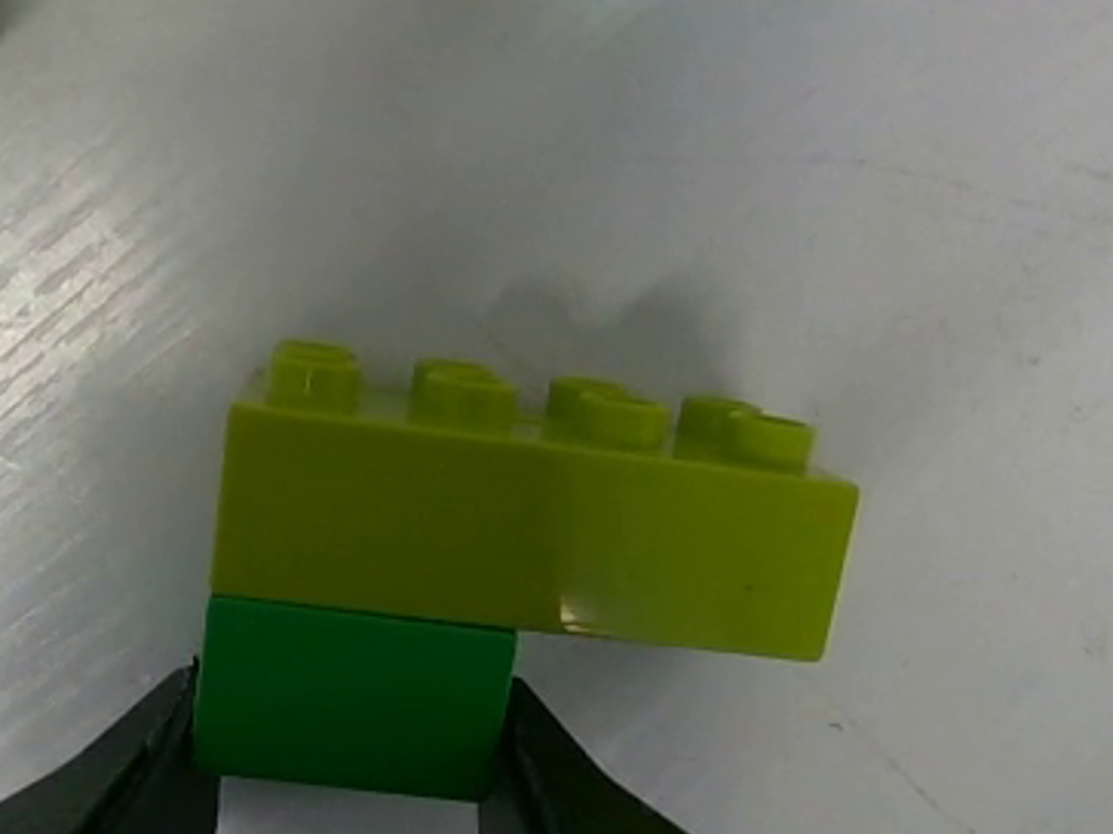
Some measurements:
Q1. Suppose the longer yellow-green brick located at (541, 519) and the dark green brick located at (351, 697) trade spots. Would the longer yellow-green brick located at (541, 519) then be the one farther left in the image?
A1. yes

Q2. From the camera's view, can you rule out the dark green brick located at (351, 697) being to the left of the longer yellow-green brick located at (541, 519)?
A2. no

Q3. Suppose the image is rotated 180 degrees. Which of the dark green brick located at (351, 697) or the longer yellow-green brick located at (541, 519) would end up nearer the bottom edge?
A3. the longer yellow-green brick

